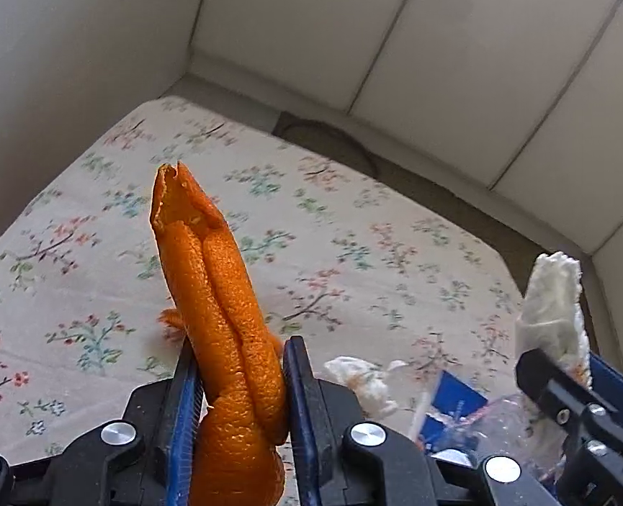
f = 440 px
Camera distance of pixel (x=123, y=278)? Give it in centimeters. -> Looks like 29.1cm.
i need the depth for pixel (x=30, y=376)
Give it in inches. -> Roughly 8.8in.
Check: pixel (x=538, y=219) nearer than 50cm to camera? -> No.
